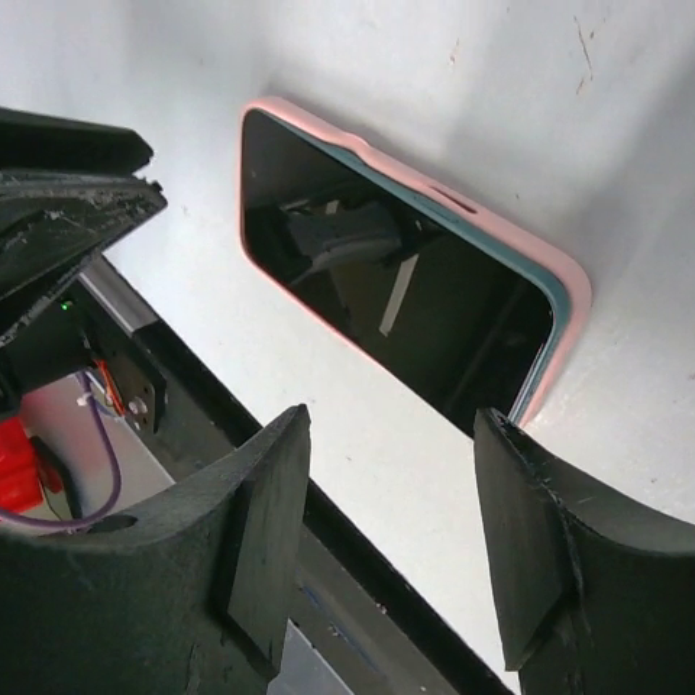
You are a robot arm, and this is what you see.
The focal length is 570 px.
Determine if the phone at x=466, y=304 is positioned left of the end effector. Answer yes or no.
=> No.
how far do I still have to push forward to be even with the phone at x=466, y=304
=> Roughly 4.8 centimetres.
